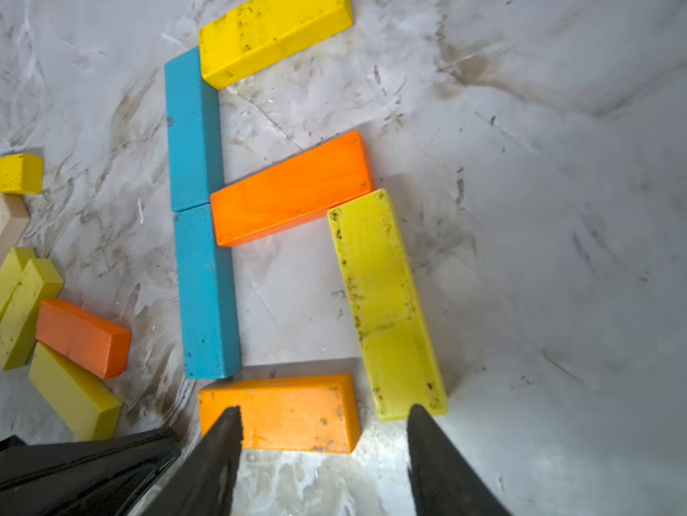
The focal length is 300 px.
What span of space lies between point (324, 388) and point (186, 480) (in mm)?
78

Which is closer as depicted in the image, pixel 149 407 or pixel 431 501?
pixel 431 501

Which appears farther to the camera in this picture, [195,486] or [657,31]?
[657,31]

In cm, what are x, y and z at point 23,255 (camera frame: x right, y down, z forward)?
(-27.1, -0.2, 23.4)

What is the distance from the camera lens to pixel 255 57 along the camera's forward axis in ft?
0.521

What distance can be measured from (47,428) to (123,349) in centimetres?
12.1

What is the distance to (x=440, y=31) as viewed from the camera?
138mm

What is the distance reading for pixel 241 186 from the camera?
15.5 centimetres

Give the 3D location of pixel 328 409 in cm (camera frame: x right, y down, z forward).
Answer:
(-0.7, 6.4, 13.6)

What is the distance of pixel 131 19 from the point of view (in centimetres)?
21.2

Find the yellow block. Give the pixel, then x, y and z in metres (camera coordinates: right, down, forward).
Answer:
(385, 302), at (0.017, 0.017, 0.128)

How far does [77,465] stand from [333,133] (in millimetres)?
206

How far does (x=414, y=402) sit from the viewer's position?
0.404ft

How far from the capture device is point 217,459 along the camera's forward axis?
7.3 cm

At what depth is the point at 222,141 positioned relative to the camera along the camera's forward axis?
0.178 meters

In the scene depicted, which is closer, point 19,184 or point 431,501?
point 431,501

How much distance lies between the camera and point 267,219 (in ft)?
0.489

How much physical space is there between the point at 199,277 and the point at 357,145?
0.352 feet
